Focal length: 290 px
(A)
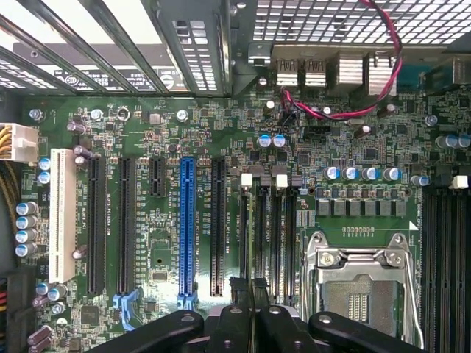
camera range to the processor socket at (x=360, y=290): 19.4 cm
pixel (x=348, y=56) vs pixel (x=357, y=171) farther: pixel (x=357, y=171)
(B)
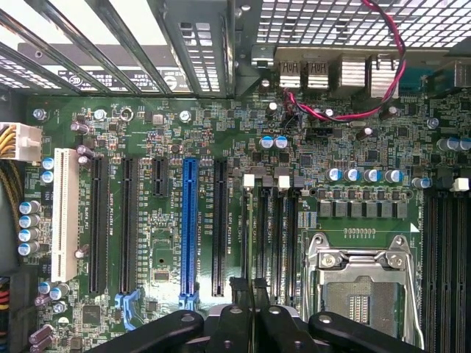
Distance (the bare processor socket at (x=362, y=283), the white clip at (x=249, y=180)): 10.5 cm
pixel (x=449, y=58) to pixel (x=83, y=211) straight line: 25.2 cm
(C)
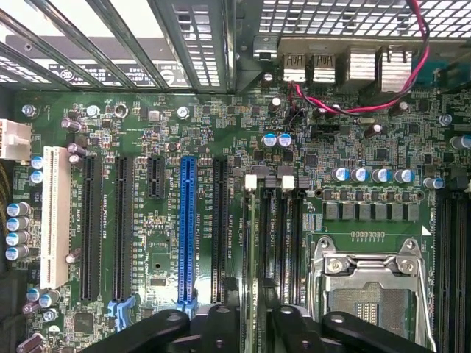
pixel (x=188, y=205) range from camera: 17.9 cm
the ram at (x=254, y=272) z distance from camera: 18.2 cm
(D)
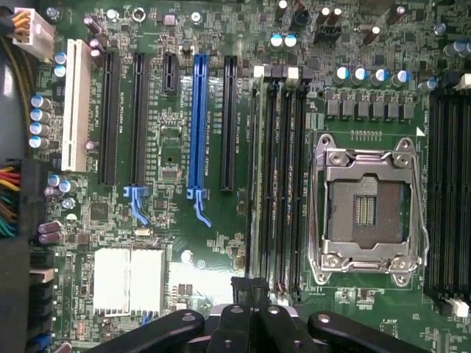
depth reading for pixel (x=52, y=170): 19.5 cm
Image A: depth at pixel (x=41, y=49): 13.1 cm
